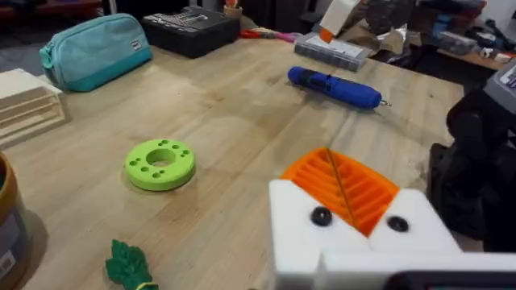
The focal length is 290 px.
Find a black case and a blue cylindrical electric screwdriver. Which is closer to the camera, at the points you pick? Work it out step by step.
Black case: pixel (193, 30), depth: about 69.2 cm
Blue cylindrical electric screwdriver: pixel (334, 87), depth: about 61.4 cm
Compare the depths: 61.4 < 69.2
Closer to the camera: blue cylindrical electric screwdriver
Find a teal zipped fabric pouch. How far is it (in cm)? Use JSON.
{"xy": [95, 49], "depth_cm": 53.7}
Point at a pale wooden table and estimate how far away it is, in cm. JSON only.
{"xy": [234, 128], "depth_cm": 50.1}
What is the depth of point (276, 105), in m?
0.58
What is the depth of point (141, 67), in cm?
63.9
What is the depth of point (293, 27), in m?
1.71
